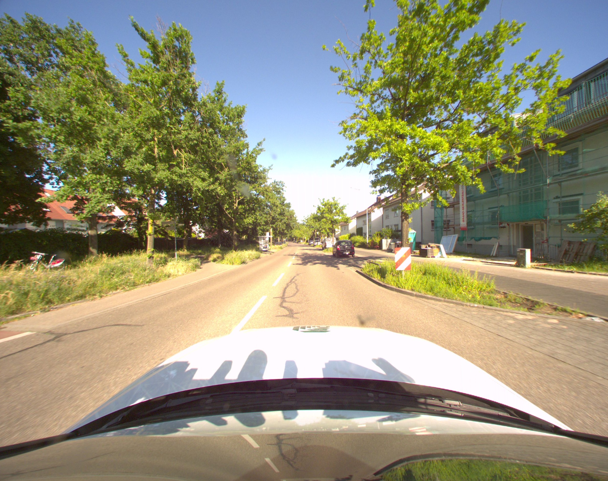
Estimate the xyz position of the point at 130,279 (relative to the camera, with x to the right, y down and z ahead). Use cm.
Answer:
(-673, 150, 859)

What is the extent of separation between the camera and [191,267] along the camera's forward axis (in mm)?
12589

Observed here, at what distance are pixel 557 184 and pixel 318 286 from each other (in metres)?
15.4

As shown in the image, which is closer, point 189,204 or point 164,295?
point 164,295

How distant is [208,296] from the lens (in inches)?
265

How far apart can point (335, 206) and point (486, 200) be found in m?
15.9

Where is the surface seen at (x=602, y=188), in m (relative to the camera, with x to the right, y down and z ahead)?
(14.27, -2.42, 11.05)

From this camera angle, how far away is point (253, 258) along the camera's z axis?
65.7 feet

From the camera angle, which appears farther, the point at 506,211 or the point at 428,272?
the point at 506,211

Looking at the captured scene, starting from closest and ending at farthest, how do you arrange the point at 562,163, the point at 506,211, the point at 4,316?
the point at 4,316
the point at 562,163
the point at 506,211

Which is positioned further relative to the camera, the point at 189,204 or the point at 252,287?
the point at 189,204

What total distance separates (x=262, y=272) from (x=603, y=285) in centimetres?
1140

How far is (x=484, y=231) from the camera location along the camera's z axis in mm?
18227

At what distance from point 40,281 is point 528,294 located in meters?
12.4

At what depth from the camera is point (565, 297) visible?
16.7 feet

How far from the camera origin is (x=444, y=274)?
22.9ft

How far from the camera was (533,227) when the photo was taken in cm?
1469

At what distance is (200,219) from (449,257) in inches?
1086

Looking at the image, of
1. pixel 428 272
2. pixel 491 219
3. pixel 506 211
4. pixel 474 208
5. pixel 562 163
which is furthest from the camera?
pixel 474 208

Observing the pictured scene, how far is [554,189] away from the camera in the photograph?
13134mm

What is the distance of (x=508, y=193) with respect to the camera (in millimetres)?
15084

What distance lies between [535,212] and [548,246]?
2.05 meters

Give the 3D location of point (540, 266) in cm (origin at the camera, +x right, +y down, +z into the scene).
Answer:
(1011, 118, 993)
